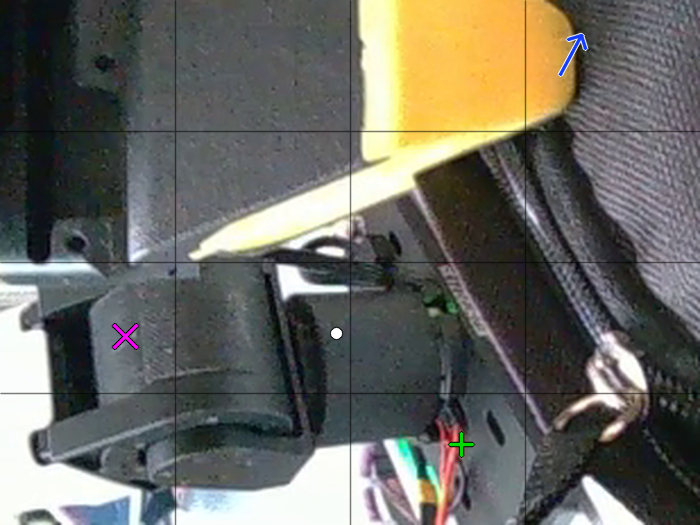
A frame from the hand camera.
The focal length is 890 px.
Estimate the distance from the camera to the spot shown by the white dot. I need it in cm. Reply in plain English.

I'd say 34.0 cm.

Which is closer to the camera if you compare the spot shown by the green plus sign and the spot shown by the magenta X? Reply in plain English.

Closer: the spot shown by the magenta X

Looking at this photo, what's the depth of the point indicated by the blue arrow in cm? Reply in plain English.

The depth is 13.6 cm.

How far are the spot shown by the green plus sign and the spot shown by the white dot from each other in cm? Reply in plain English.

Around 7.1 cm, point to point.

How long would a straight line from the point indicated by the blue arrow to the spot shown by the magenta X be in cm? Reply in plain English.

~21.0 cm

